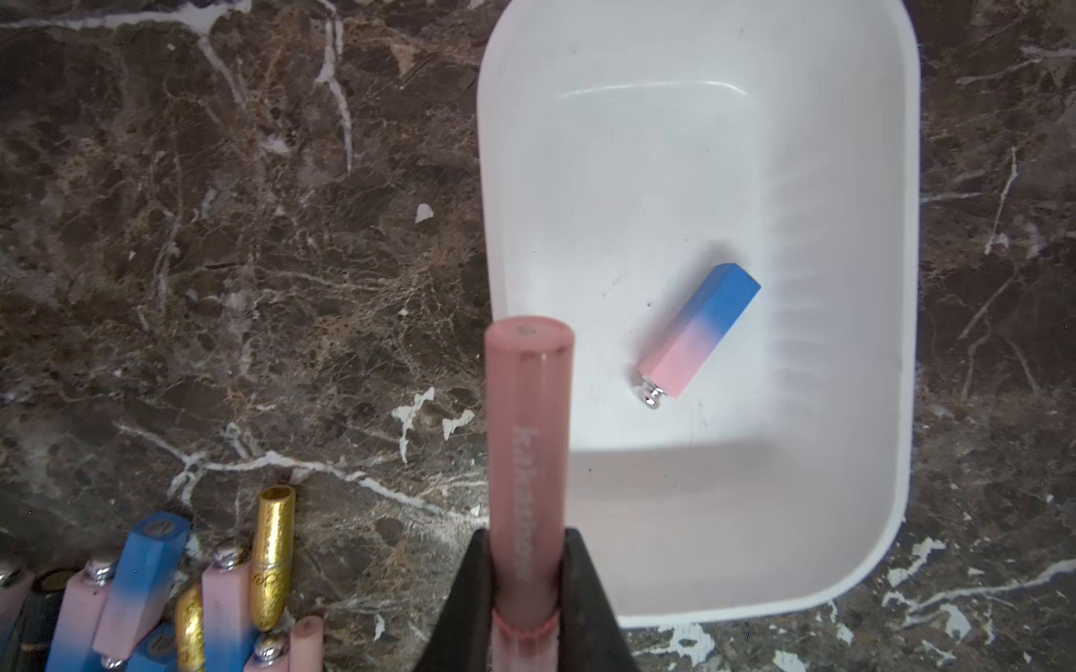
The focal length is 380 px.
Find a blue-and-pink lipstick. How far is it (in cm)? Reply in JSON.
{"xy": [699, 334], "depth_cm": 19.0}
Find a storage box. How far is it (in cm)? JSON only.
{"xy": [912, 292], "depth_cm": 14.7}
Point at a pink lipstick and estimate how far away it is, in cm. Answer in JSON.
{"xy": [528, 418], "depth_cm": 6.5}
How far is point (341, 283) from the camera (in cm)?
20.6
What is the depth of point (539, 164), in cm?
19.7
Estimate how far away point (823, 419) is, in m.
0.188
